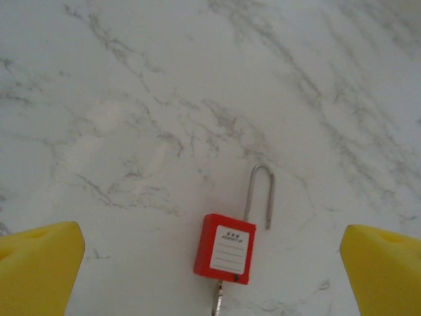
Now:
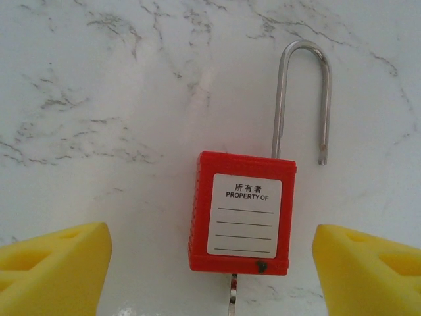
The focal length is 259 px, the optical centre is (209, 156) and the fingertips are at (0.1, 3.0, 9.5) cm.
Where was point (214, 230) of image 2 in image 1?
[214, 255]
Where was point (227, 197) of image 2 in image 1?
[222, 238]
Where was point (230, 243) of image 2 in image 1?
[221, 263]
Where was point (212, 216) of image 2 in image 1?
[214, 247]
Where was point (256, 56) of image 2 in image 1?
[239, 167]
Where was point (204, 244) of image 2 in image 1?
[209, 262]
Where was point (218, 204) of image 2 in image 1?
[218, 241]
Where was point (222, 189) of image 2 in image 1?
[220, 233]
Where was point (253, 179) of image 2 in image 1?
[236, 230]
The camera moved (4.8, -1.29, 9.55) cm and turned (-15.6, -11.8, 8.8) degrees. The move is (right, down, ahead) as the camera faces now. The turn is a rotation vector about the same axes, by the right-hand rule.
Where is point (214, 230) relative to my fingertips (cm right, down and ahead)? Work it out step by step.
In image 1: (214, 255)
Lens distortion: small
Without the rotation = (214, 255) rotated by (15.6, 11.8, -8.8) degrees = (276, 176)
Disparity in x = 276 - 214 = 62 px
Pixels from centre = 276 - 209 = 67 px
Depth = (focal length × move right - pixels from centre × move ahead) / disparity = (259 × 4.8 - 67 × 9.55) / 62 = (1243.2 - 639.85) / 62 = 603.35 / 62 = 9.7 cm
Right of the camera = (x - centre x) × depth / focal length = (214 - 209) × 9.7 / 259 = 0.2 cm
Down from the camera = (y - centre y) × depth / focal length = (230 - 156) × 9.7 / 259 = 2.8 cm
From the fingertips = (right, down, depth) - fingertips = (0.2, 2.8, 9.7) - (0.1, 3.0, 9.5) = (0.1, -0.2, 0.2) cm
Between the fingers? yes
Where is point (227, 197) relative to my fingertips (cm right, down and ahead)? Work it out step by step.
In image 1: (222, 238)
Lens distortion: small
Without the rotation = (222, 238) rotated by (15.6, 11.8, -8.8) degrees = (282, 159)
Disparity in x = 282 - 227 = 55 px
Pixels from centre = 282 - 209 = 73 px
Depth = (focal length × move right - pixels from centre × move ahead) / disparity = (259 × 4.8 - 73 × 9.55) / 55 = (1243.2 - 697.15) / 55 = 546.05 / 55 = 9.9 cm
Right of the camera = (x - centre x) × depth / focal length = (227 - 209) × 9.9 / 259 = 0.7 cm
Down from the camera = (y - centre y) × depth / focal length = (197 - 156) × 9.9 / 259 = 1.6 cm
From the fingertips = (right, down, depth) - fingertips = (0.7, 1.6, 9.9) - (0.1, 3.0, 9.5) = (0.6, -1.4, 0.4) cm
Between the fingers? maybe
